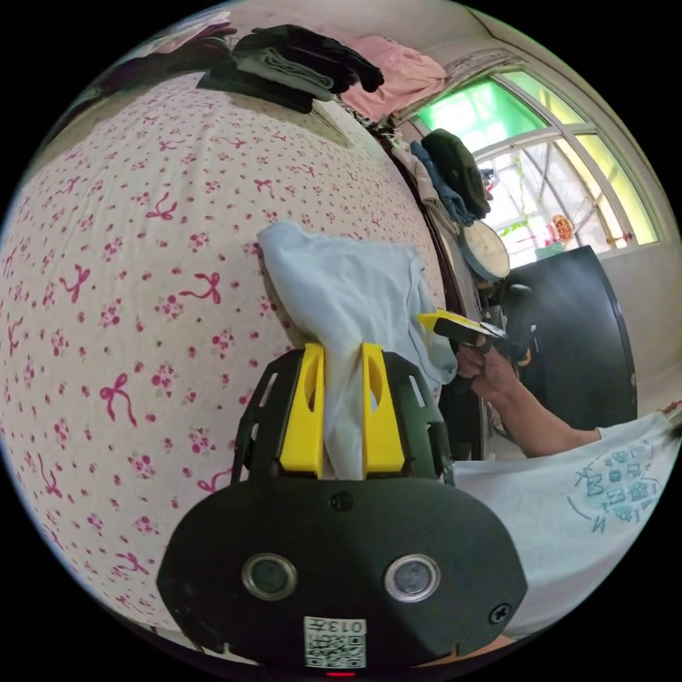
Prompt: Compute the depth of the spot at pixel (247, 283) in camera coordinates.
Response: I'd estimate 13.8 centimeters.

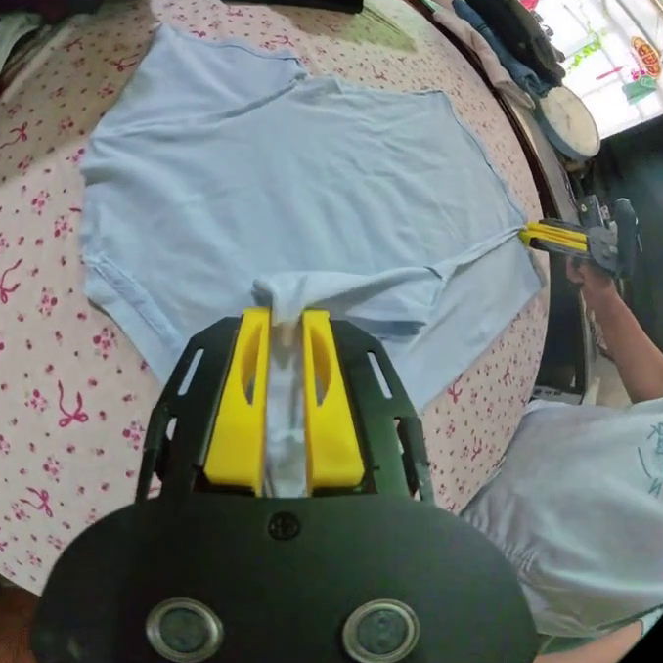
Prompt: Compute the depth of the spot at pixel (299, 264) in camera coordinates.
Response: I'd estimate 20.2 centimeters.

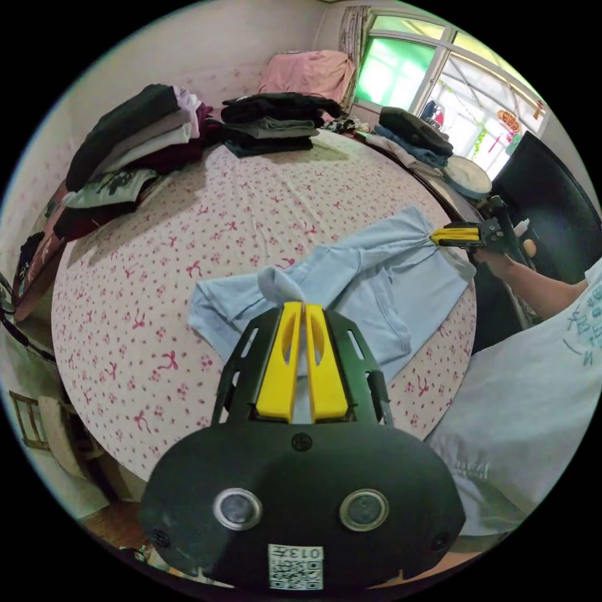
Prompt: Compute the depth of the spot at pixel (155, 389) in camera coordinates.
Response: I'd estimate 15.4 centimeters.

